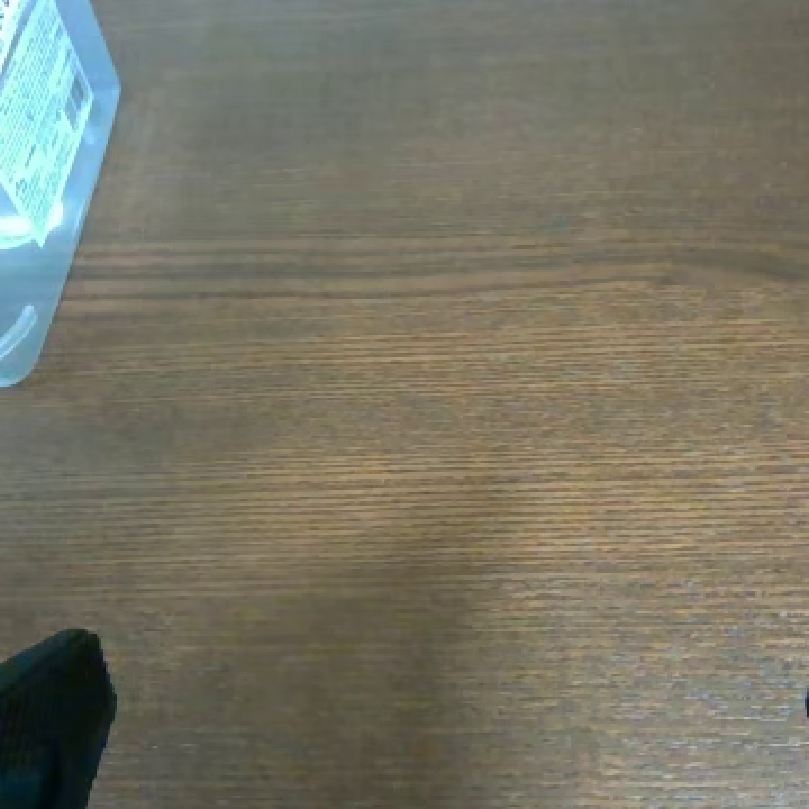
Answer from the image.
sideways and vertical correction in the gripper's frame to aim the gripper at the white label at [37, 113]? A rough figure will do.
0.14 meters left; 0.06 meters up.
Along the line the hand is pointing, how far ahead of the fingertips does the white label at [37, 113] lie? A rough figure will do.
0.19 meters.
